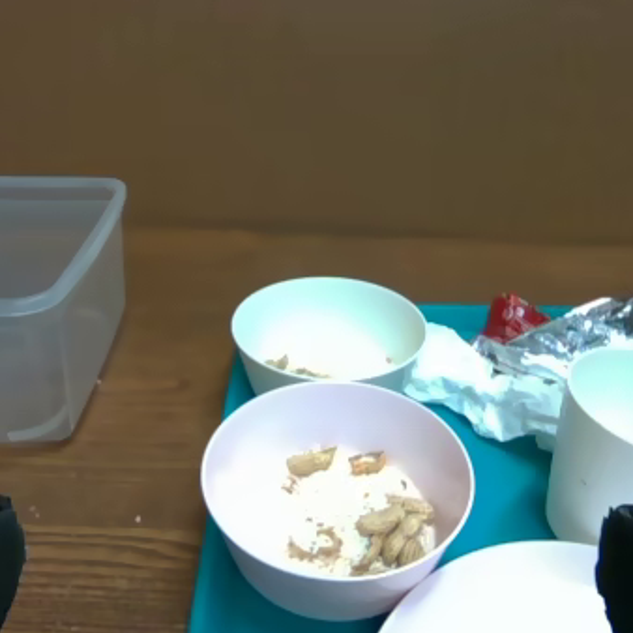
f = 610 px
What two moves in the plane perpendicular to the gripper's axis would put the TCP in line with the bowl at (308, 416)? 0.2 centimetres left, 11.7 centimetres down
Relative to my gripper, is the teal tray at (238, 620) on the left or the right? left
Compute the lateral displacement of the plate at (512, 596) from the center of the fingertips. 8.4 centimetres right
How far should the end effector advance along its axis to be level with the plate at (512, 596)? 10.6 centimetres
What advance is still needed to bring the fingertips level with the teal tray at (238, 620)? 10.0 centimetres
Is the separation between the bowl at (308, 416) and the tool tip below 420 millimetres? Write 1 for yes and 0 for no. 1
